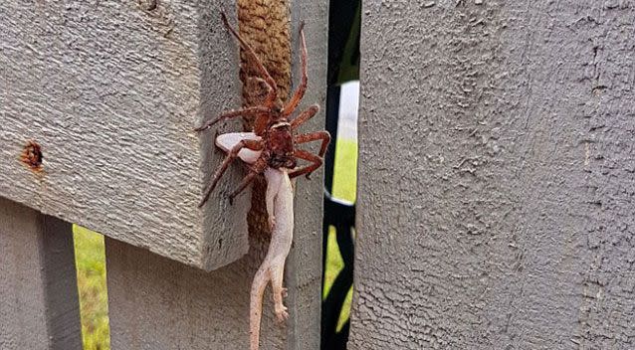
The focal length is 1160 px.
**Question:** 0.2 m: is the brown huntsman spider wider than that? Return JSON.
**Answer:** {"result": false}

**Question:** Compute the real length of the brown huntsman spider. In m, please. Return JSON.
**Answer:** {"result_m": 0.120}

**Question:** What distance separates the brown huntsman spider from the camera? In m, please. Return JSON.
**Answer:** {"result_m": 0.727}

